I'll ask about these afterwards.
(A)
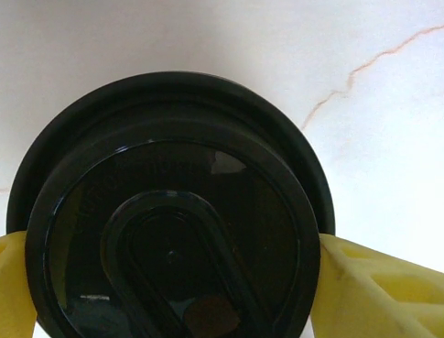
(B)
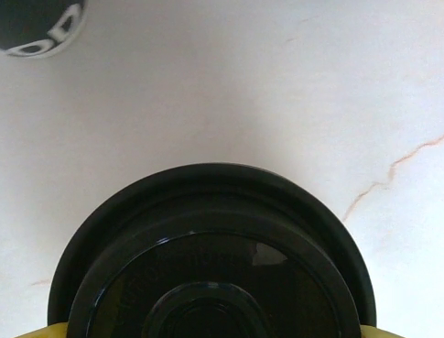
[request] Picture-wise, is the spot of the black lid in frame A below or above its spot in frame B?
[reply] above
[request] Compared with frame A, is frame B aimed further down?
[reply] no
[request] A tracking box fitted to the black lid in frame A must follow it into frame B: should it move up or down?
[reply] down
